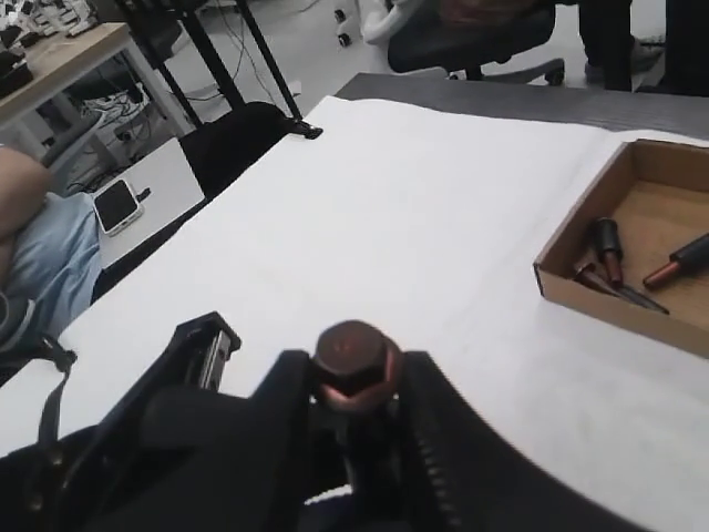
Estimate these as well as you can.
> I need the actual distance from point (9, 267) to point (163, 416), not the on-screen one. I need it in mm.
952
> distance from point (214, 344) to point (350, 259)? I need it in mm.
328
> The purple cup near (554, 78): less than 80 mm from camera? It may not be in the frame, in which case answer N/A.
N/A
